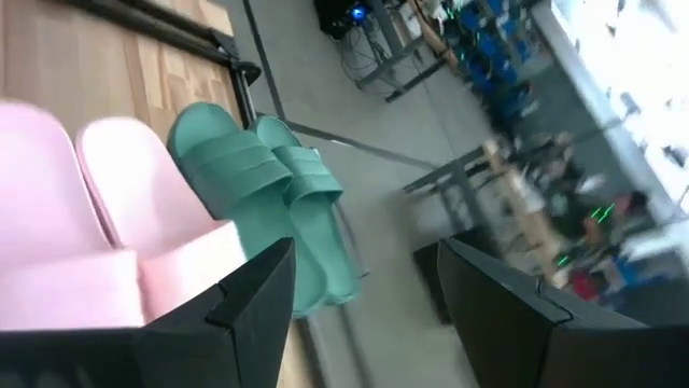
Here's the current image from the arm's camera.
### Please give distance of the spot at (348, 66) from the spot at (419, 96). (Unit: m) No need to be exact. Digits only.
1.6

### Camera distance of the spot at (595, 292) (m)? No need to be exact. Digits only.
2.7

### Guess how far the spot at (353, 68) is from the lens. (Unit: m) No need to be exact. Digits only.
3.6

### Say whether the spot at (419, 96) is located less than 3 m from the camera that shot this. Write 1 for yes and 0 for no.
0

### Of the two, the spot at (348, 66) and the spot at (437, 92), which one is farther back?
spot at (437, 92)

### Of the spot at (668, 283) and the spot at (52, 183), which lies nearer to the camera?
spot at (52, 183)

